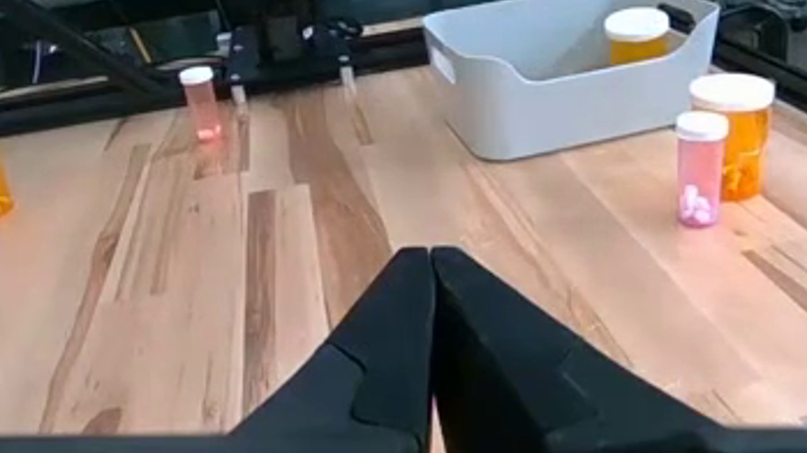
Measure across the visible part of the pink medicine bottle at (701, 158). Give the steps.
True size: about 6.6 cm
Opposite edges: (701, 112), (701, 227)
Size in the image = 227 - 112 = 115 px
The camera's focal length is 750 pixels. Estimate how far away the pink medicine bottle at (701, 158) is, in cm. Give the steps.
Distance from the camera = focal length * true size / size in the image = 750 * 6.6 / 115 = 43.0 cm
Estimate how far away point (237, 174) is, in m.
0.575
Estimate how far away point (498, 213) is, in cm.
46.9
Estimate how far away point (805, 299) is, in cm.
35.7
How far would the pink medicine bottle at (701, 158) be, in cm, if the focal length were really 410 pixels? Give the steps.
Distance from the camera = focal length * true size / size in the image = 410 * 6.6 / 115 = 23.5 cm
